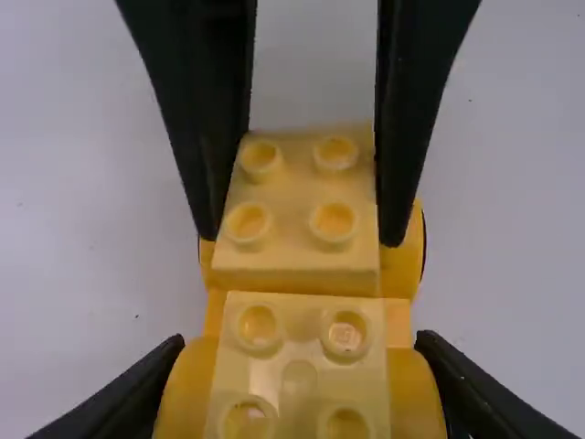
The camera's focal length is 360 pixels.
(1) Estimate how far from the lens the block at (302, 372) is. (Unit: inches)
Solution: 2.5 inches
